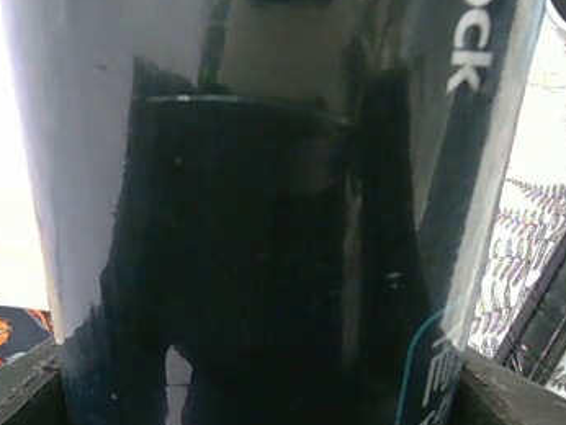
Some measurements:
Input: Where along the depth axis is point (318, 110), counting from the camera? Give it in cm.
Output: ~6.4 cm
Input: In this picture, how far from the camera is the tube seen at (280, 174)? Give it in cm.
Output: ~6.7 cm
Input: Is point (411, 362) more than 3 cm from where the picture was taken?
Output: yes
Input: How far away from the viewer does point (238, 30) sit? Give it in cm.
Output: ~6.1 cm
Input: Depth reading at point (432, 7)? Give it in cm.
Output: ~6.4 cm
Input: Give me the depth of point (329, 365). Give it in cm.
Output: ~7.6 cm
